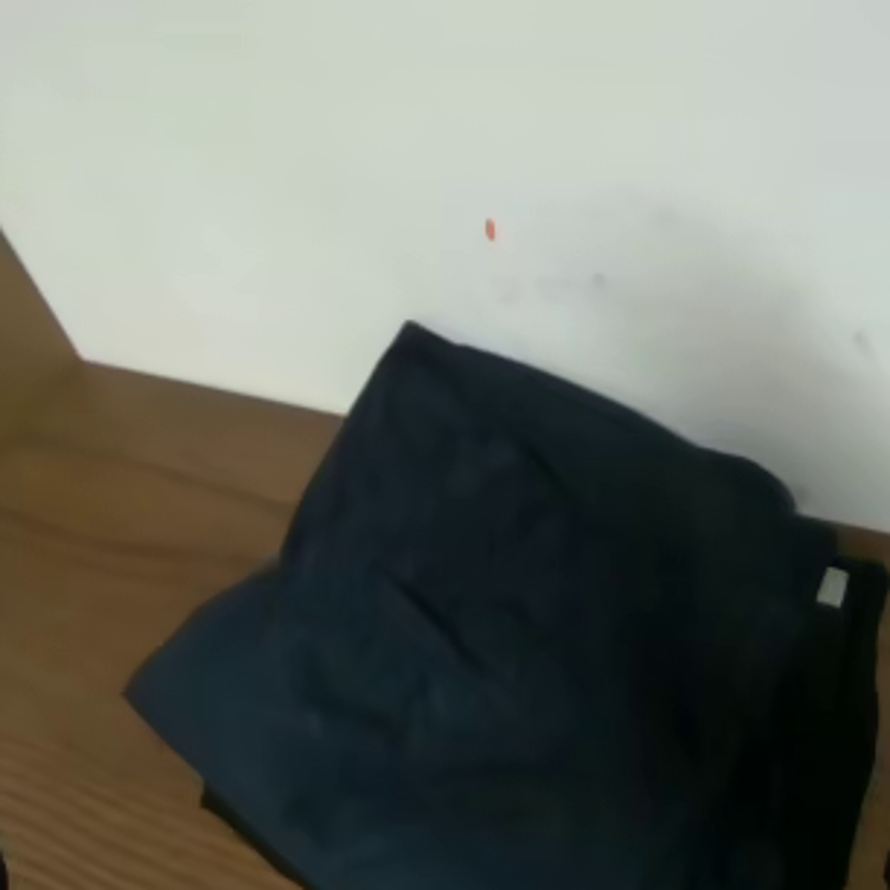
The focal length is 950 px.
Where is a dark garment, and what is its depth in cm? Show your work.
Location: (516, 708)
Endpoints: (294, 516), (839, 884)
Size in the image = √((839 - 294)² + (884 - 516)²) = 658 px
Real size ≈ 29.4 cm
Distance from the camera = focal length · real size / size in the image = 950 · 29.4 / 658 = 42.4 cm
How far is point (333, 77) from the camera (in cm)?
41.7
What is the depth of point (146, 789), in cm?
49.1
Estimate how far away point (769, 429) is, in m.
0.487
